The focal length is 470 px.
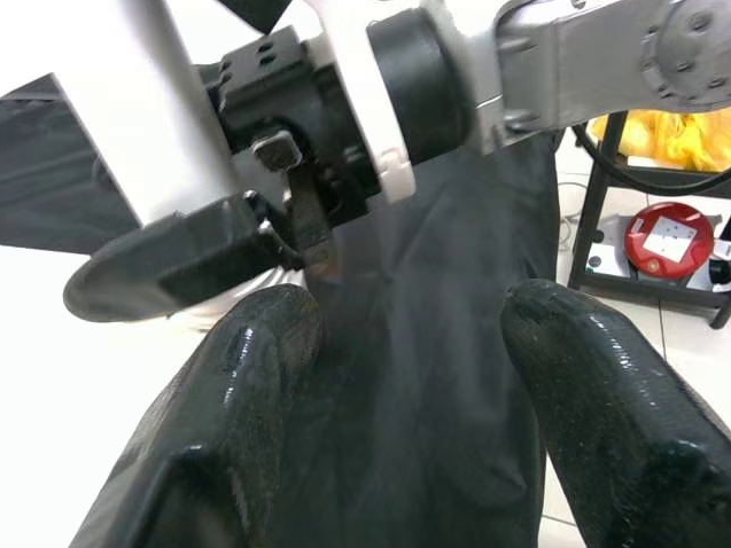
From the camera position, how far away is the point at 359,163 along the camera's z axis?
0.422 feet

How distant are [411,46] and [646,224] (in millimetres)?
987

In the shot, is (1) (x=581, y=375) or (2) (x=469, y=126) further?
(2) (x=469, y=126)

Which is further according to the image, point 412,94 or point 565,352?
point 412,94

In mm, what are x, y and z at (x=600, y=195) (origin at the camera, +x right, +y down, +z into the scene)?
(447, -149, 877)

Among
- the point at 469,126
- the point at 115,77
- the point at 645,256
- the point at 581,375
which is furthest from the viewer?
the point at 645,256

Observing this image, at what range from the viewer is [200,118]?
0.385ft

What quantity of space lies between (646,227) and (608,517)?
3.396 ft

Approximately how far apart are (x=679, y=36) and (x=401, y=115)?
0.248 ft

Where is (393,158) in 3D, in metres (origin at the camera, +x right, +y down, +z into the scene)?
(0.008, -0.031, 0.127)

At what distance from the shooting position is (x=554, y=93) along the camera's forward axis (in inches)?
5.31

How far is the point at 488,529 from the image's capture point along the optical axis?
14.8 cm

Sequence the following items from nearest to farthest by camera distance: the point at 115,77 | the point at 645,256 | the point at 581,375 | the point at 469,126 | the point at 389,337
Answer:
the point at 581,375
the point at 115,77
the point at 469,126
the point at 389,337
the point at 645,256

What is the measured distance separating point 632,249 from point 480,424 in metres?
0.927

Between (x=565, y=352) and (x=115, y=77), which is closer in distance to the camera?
(x=565, y=352)

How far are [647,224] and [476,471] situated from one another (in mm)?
959

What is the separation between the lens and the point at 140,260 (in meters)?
0.112

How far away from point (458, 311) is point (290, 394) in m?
0.139

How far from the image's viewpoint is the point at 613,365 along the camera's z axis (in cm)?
6.4

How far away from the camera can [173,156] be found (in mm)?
115

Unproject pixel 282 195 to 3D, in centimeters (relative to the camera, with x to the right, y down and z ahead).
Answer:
(-2.3, -2.2, 12.9)

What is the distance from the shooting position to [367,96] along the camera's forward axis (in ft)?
0.386

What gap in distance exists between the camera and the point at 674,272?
2.991 feet
